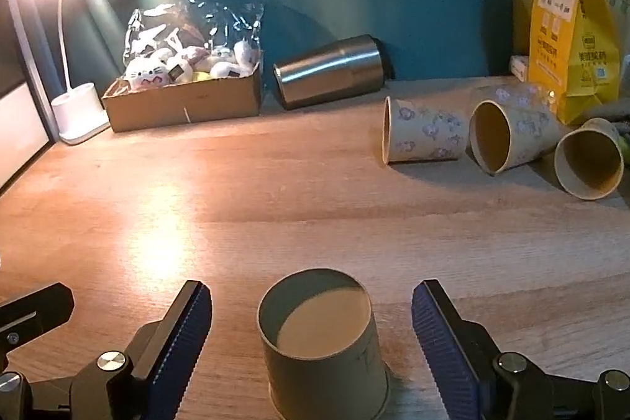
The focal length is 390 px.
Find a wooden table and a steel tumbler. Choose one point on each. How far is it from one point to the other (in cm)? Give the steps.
Wooden table: pixel (254, 201), depth ≈ 38.6 cm
Steel tumbler: pixel (330, 80), depth ≈ 54.0 cm
Difference in the image plane ≈ 18.8 cm
Depth difference = 54.0 - 38.6 = 15.4 cm
Total distance = √(difference in the image plane² + depth difference²) = √(18.8² + 15.4²) = 24.3 cm
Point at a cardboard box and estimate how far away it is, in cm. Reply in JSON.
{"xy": [184, 95], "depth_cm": 54.1}
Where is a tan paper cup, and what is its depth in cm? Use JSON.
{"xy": [325, 352], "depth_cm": 15.3}
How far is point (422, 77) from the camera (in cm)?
61.9
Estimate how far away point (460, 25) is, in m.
0.57
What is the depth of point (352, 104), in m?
0.56
